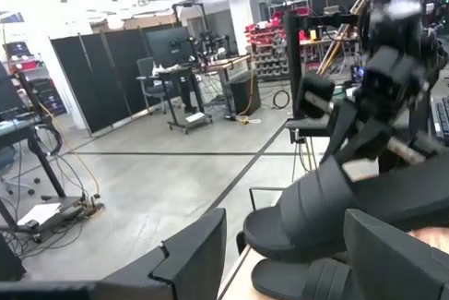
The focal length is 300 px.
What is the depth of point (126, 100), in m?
5.481
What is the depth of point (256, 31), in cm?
515.5
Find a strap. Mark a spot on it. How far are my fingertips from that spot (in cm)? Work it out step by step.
Where the fingertips would meet: pixel (286, 221), depth ≈ 11.0 cm
Strap: pixel (328, 272), depth ≈ 54.9 cm
Ahead = object depth - fingertip depth = 54.9 - 11.0 = 43.9 cm
Right of the fingertips ≈ 11.8 cm
Down from the fingertips ≈ 17.2 cm
Total distance = √(ahead² + right² + down²) = √(43.9² + 11.8² + 17.2²) = 48.6 cm
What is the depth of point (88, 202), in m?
2.974
